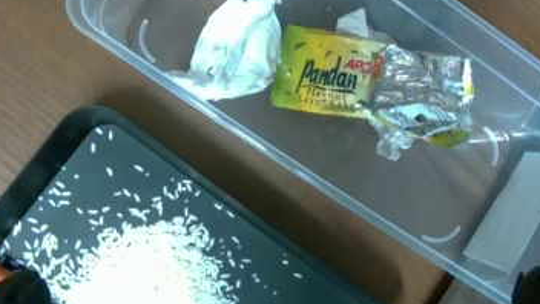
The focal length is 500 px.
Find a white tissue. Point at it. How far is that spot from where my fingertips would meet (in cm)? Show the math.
Where the fingertips would meet: at (275, 295), depth ≈ 9.5 cm
White tissue: at (237, 48), depth ≈ 32.6 cm
Forward = object depth - fingertip depth = 32.6 - 9.5 = 23.1 cm
Right of the fingertips ≈ -2.7 cm
Down from the fingertips ≈ -8.0 cm
Distance = sqrt(forward^2 + right^2 + down^2) = sqrt(23.1^2 + (-2.7)^2 + (-8.0)^2) = 24.6 cm
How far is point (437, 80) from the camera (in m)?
0.312
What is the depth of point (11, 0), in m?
0.345
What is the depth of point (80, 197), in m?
0.339
